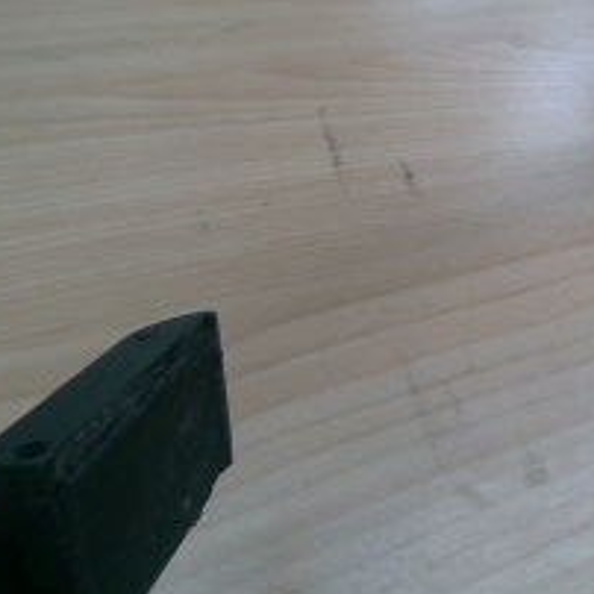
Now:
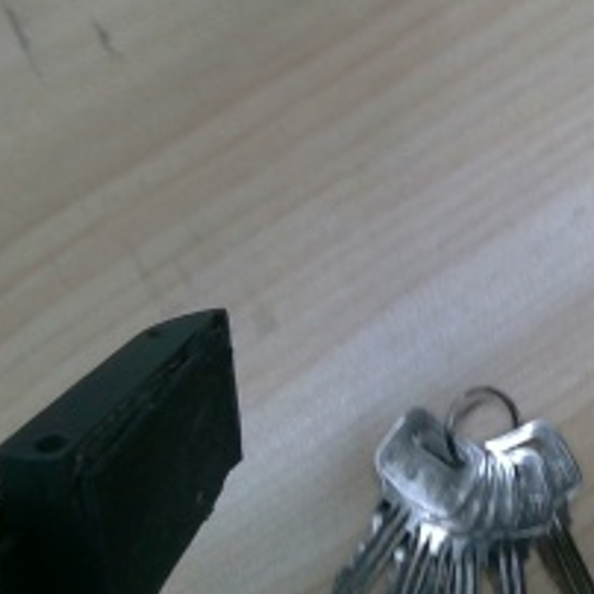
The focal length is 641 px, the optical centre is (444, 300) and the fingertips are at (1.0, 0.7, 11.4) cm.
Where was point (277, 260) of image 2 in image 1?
[553, 412]
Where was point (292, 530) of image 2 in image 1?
out of view
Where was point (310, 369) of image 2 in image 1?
[582, 536]
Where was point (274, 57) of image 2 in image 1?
[563, 231]
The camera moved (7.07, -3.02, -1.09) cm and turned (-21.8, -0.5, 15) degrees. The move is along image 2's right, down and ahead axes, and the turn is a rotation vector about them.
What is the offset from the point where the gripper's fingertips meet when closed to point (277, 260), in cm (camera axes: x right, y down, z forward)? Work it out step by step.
Match in image 1: (553, 412)
Lens distortion: small
With the camera's turn undone = (553, 412) rotated by (21.8, 0.5, -15) degrees = (554, 134)
Shift in x = 554 - 277 = 277 px
Pixels from centre = 554 - 444 = 110 px
Depth = (focal length · move right - pixels from centre · move ahead) / shift = (641 · 7.07 - 110 · (-1.09)) / 277 = (4531.87 - (-119.9)) / 277 = 4651.77 / 277 = 16.8 cm
Right of the camera = (x - centre x) · depth / focal length = (277 - 444) · 16.8 / 641 = -4.4 cm
Down from the camera = (y - centre y) · depth / focal length = (260 - 300) · 16.8 / 641 = -1.0 cm
From the fingertips = (right, down, depth) - fingertips = (-4.4, -1.0, 16.8) - (1.0, 0.7, 11.4) = (-5.4, -1.7, 5.4) cm
Between the fingers? no
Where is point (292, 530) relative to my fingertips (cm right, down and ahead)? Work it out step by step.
Match in image 1: out of view, so can't triangulate
Estimated depth ≈ 15.1 cm
Right of the camera = (x - centre x) · depth / focal length = (292 - 444) · 15.1 / 641 = -3.6 cm
Down from the camera = (y - centre y) · depth / focal length = (530 - 300) · 15.1 / 641 = 5.4 cm
From the fingertips = (right, down, depth) - fingertips = (-3.6, 5.4, 15.1) - (1.0, 0.7, 11.4) = (-4.6, 4.7, 3.7) cm
Between the fingers? no
